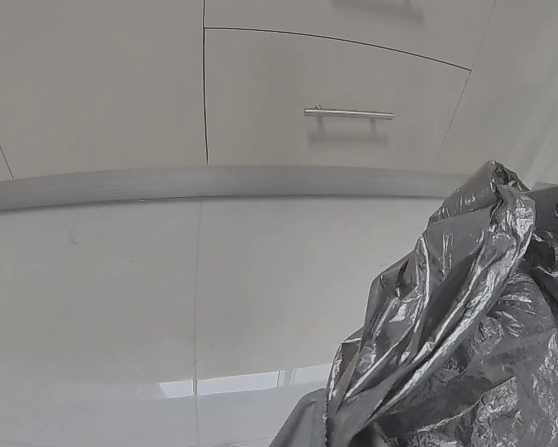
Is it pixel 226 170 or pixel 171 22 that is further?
pixel 226 170

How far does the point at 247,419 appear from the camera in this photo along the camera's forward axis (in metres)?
0.311

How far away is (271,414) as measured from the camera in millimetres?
317

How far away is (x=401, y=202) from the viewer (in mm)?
680

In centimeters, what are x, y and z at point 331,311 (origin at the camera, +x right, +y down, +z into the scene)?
(7.9, 13.5, 43.6)

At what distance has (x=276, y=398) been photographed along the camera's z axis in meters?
0.332

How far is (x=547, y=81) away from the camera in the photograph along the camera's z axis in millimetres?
446

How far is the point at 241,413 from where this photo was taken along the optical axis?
12.44 inches

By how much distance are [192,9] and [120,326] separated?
17.56 inches

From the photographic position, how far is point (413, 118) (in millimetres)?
499

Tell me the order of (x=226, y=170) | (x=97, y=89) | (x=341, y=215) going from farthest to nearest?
1. (x=341, y=215)
2. (x=226, y=170)
3. (x=97, y=89)

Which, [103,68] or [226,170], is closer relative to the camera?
[103,68]

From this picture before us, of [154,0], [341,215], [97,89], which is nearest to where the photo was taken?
[154,0]

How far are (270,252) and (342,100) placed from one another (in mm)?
287

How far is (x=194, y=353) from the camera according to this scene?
1.222 ft

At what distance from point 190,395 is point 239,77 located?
1.442ft

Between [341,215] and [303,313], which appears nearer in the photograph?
[303,313]

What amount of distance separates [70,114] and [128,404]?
42.6 cm

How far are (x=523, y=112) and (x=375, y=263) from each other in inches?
19.05

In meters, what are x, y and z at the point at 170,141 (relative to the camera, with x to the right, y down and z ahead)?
(-0.180, -0.135, 0.476)

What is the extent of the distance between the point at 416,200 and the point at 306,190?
28.7 centimetres

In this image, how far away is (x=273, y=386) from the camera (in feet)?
1.129

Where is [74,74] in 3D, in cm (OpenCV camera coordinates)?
(-30.7, -22.1, 37.8)
